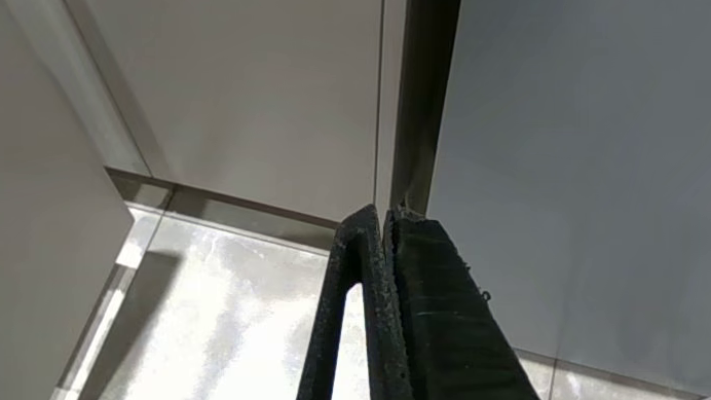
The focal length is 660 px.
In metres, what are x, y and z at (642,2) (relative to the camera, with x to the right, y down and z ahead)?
(0.123, -0.084, 0.293)

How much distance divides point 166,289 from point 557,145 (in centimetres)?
68.8

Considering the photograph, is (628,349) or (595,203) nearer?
(595,203)

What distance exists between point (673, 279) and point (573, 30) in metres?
0.290

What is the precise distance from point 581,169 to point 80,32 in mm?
505

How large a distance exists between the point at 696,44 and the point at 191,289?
2.550ft

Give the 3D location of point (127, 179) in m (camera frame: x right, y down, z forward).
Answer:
(-0.353, -0.030, 1.021)

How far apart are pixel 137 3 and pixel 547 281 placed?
447 mm

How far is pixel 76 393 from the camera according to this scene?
2.915 feet

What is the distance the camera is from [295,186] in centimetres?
82.4

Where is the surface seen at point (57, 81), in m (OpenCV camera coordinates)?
(-0.316, -0.124, 0.702)

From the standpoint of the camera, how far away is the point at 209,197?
101.0 cm

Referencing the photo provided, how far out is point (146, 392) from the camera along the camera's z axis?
0.889 m

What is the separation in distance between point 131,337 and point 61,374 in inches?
4.61

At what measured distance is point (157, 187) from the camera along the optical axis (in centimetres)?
102.0

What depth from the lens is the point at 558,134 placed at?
15.75 inches

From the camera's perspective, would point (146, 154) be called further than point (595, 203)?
Yes

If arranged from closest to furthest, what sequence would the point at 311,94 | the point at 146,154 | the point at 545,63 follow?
the point at 545,63 → the point at 311,94 → the point at 146,154

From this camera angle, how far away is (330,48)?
0.559 metres

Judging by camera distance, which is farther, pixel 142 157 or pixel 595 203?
pixel 142 157

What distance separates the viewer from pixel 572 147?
0.408m

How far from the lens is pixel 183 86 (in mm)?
696

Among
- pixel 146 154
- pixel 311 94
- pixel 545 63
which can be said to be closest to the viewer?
pixel 545 63
